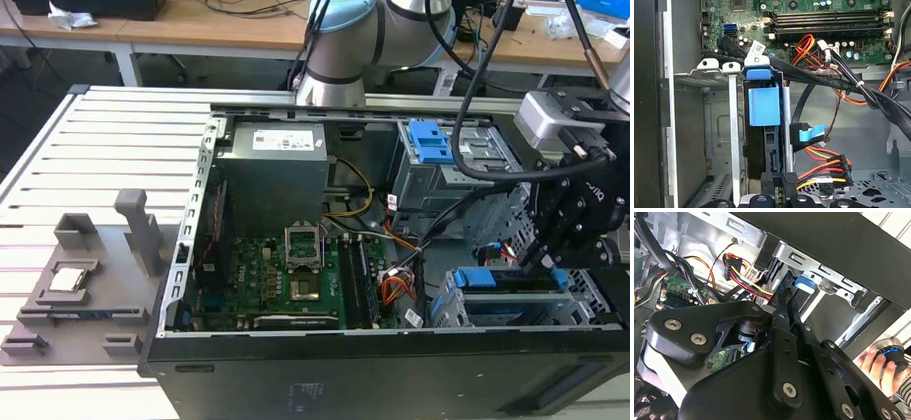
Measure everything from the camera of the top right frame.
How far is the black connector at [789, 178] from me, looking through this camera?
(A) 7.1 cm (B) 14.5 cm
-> (B)
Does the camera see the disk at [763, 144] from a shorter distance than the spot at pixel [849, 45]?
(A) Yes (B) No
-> (A)
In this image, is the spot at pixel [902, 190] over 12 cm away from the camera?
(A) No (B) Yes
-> (B)
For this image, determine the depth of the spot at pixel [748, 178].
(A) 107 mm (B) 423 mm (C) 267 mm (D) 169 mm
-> (D)
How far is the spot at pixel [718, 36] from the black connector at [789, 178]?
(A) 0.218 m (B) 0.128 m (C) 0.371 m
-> (A)
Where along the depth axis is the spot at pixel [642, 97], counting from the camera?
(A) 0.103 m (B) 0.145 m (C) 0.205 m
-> (B)
